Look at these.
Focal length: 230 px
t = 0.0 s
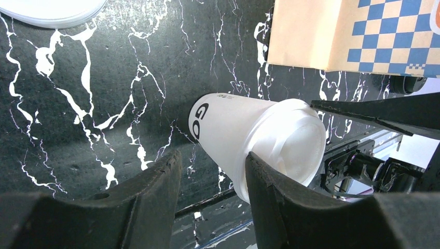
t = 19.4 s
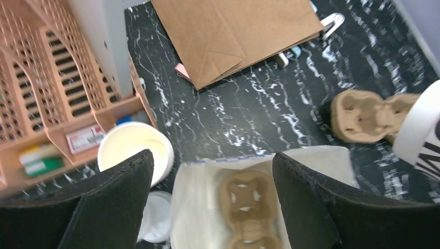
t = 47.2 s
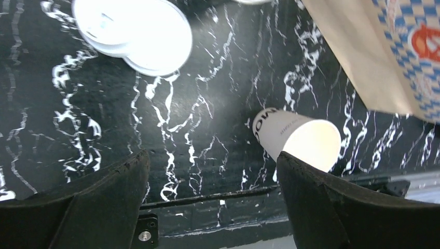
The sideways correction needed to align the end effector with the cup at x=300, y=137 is 106 millimeters to the right.
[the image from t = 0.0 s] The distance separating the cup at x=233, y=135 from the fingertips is 24 millimeters.
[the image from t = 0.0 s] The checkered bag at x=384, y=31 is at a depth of 184 millimeters.
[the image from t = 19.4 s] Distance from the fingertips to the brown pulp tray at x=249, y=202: 336 millimeters.
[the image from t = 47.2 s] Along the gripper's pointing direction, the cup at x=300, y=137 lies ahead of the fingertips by 83 millimeters.
